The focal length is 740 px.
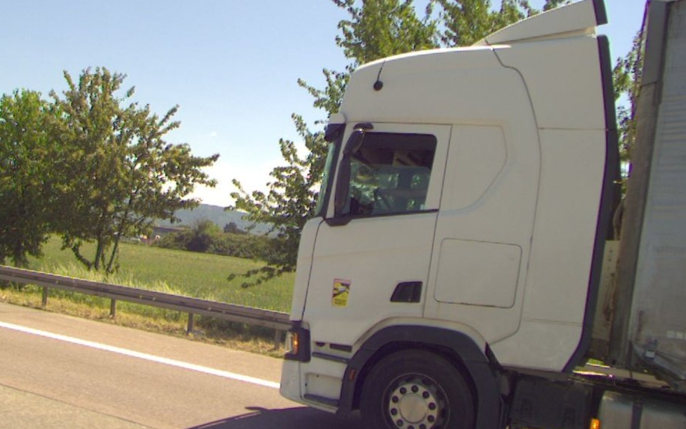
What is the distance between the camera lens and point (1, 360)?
326 inches

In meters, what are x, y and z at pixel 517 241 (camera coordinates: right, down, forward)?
(1.39, 0.22, 6.45)

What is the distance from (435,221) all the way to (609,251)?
140cm

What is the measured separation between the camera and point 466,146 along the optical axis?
6756 mm

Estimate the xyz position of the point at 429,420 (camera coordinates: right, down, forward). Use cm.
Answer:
(76, 181, 692)

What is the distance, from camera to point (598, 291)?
6210mm

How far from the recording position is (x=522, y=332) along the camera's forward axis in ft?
20.9

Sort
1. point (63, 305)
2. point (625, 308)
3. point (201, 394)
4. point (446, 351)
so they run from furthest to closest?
1. point (63, 305)
2. point (201, 394)
3. point (446, 351)
4. point (625, 308)

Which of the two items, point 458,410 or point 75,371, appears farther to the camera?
point 75,371

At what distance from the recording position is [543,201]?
6.48 m

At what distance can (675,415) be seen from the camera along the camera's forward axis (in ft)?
20.8

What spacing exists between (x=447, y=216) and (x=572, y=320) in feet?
4.24

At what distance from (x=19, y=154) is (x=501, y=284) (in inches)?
768

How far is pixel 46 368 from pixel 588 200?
6.06 meters

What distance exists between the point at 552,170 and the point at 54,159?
17.4 m

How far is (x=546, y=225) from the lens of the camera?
639 cm

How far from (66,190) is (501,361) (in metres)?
15.6

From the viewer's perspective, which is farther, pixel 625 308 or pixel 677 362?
pixel 677 362

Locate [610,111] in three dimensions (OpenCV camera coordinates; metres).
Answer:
(2.05, -0.76, 6.39)

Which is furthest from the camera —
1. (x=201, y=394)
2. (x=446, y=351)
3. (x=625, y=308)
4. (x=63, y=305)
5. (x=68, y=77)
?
(x=68, y=77)

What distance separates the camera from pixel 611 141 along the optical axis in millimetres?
6342

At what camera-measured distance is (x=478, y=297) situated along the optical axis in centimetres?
650
